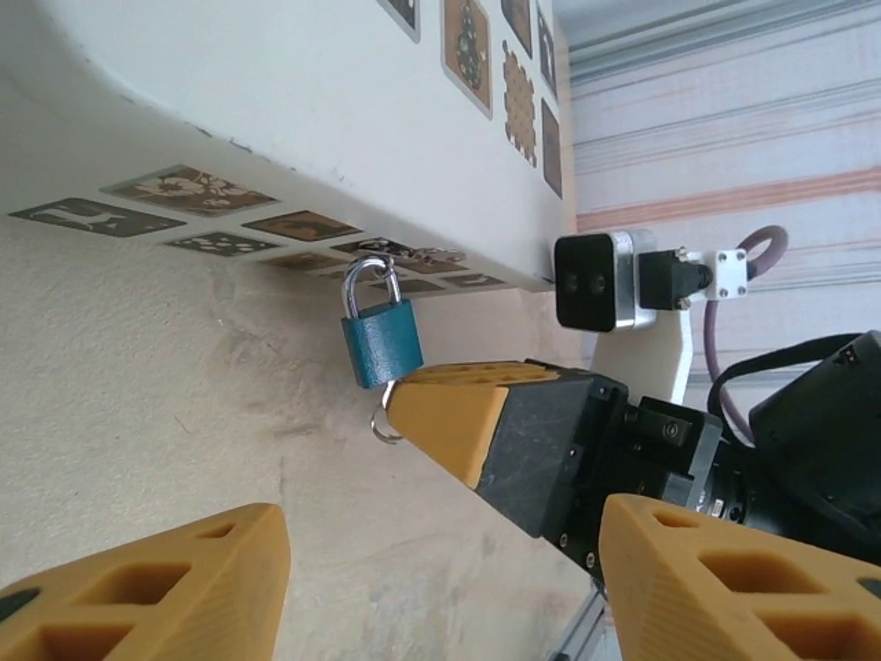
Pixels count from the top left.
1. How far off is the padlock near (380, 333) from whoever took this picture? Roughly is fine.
0.17 m.
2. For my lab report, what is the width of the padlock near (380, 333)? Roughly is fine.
0.02 m.
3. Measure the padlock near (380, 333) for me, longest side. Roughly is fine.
0.04 m.
